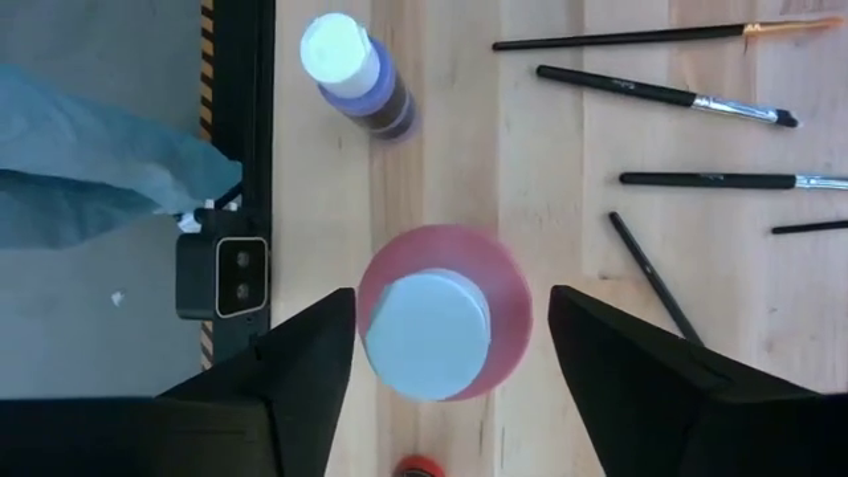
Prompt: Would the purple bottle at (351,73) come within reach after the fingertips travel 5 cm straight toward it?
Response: no

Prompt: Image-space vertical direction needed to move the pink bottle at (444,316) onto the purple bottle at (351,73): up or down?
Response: up

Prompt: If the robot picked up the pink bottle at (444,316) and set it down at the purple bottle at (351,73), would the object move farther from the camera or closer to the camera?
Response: farther

